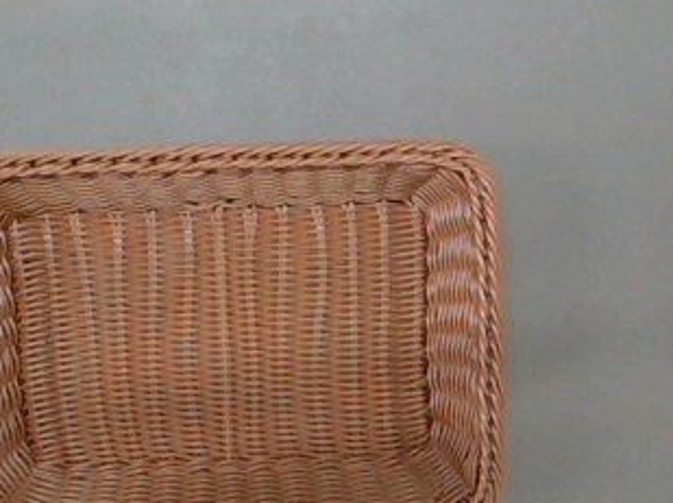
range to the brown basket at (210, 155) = 0.496 m.
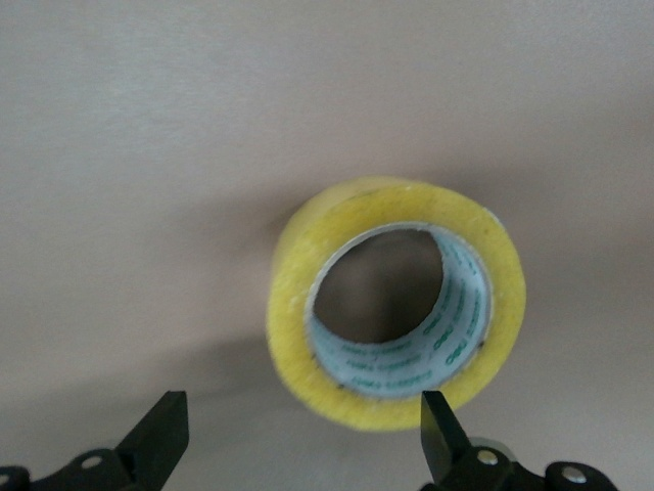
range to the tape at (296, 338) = 0.155 m.
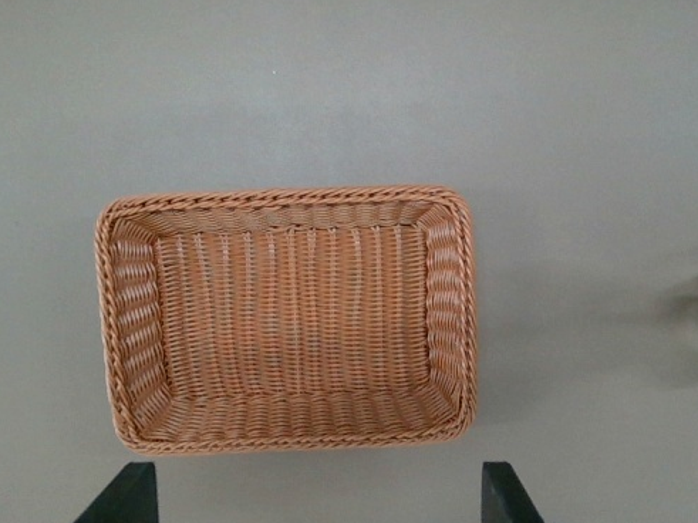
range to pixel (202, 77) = 0.544 m.
